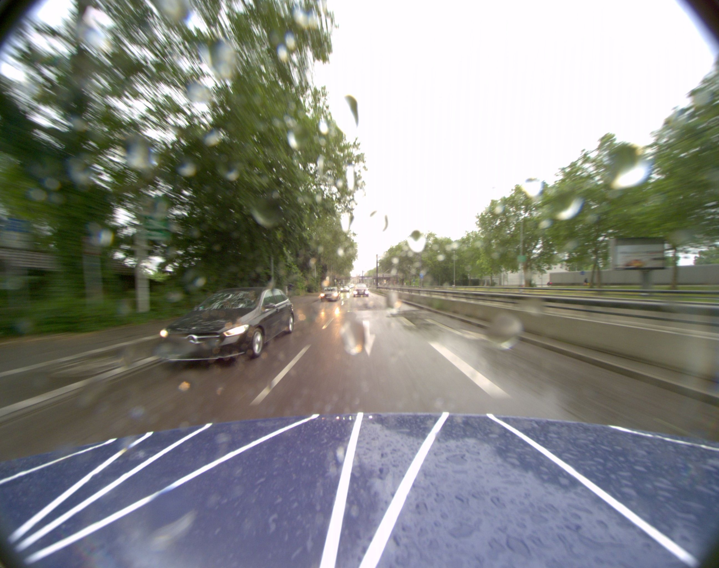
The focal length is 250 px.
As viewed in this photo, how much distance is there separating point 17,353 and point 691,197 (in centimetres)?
3486

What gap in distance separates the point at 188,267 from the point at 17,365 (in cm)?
1044

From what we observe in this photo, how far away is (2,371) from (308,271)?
38.5 meters

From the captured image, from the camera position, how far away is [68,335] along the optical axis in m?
7.69

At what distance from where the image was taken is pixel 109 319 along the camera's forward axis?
332 inches

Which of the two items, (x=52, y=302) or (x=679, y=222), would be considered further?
(x=679, y=222)

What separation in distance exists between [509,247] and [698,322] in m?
54.9

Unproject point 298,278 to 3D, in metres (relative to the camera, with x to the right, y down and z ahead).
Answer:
(-8.00, -1.10, 32.55)

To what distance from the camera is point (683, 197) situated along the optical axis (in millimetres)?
17874

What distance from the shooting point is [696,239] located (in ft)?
103

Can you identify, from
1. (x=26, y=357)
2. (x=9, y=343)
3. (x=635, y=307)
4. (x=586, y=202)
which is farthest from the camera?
(x=586, y=202)

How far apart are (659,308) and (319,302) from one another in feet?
67.5

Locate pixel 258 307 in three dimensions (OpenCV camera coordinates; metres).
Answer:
(-2.71, 0.56, 6.69)

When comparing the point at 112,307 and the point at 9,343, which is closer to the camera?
the point at 9,343

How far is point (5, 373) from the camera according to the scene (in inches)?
187

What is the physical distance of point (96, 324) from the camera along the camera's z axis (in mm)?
8157

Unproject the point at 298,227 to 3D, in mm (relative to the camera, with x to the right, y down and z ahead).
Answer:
(-4562, -4301, 18452)

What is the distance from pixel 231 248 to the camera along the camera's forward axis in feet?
54.1

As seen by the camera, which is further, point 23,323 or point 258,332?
point 23,323

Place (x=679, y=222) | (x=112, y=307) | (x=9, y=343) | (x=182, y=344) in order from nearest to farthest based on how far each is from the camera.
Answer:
(x=182, y=344), (x=9, y=343), (x=112, y=307), (x=679, y=222)

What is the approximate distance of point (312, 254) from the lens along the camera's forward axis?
41.7 m

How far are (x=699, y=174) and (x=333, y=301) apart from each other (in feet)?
85.3

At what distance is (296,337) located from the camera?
7959 millimetres
